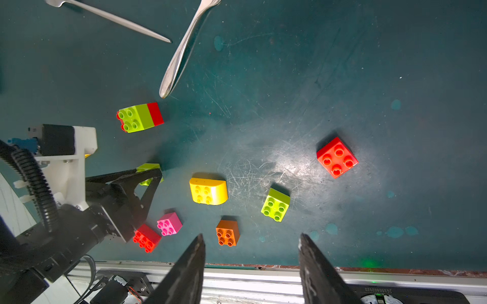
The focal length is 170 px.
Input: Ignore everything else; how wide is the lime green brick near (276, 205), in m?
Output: It's about 0.031 m across.
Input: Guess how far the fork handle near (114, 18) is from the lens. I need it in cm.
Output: Estimated at 23.8 cm.
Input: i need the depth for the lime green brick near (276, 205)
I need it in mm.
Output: The depth is 236 mm.
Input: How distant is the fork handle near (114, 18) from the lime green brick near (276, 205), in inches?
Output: Straight line: 13.1 in.
